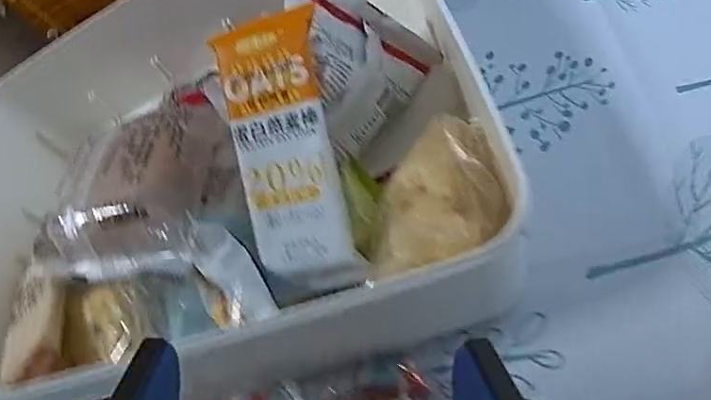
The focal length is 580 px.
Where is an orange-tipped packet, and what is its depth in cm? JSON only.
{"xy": [268, 75], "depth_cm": 23.5}
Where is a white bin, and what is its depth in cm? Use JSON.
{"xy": [95, 75], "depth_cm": 37.9}
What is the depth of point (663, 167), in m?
0.23
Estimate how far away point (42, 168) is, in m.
0.40
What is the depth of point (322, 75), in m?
0.25
